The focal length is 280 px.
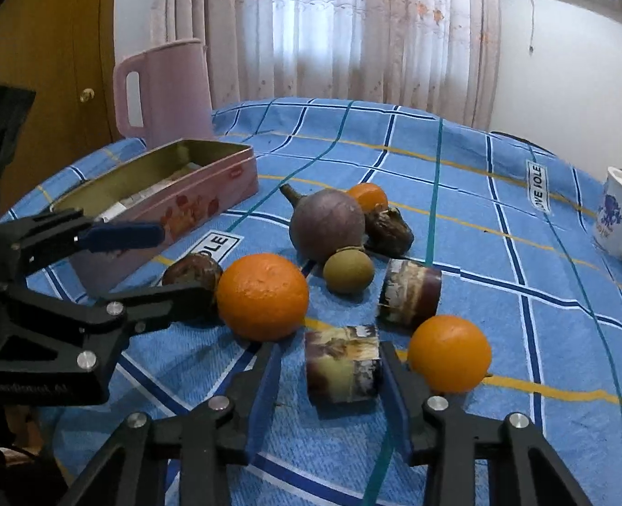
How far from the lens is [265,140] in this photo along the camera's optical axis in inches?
17.39

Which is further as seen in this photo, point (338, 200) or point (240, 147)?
point (240, 147)

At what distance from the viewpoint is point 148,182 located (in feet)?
1.027

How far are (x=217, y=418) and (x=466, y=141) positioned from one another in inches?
16.89

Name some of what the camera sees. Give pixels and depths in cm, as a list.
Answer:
- pink jug (163, 92): 39.4 cm
- purple round fruit (327, 224): 16.5 cm
- dark dried fruit (389, 230): 18.3 cm
- small orange (449, 355): 9.8 cm
- green-brown longan (348, 273): 15.9 cm

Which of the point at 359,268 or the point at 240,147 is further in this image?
the point at 240,147

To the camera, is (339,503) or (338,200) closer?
(339,503)

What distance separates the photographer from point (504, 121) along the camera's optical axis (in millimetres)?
1820

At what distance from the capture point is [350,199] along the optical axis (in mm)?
175

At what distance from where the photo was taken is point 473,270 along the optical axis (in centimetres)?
18.1

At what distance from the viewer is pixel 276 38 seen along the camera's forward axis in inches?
36.81

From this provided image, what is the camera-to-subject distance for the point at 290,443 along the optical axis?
0.098m

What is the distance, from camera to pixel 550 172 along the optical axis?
0.289 meters

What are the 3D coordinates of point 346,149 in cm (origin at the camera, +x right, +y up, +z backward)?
(5.0, 15.1, -38.9)

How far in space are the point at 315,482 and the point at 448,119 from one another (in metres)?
2.200

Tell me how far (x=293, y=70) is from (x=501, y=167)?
1.096 meters

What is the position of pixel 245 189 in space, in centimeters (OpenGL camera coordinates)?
(-6.5, 6.3, -26.8)

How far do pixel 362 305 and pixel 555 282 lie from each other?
167 millimetres
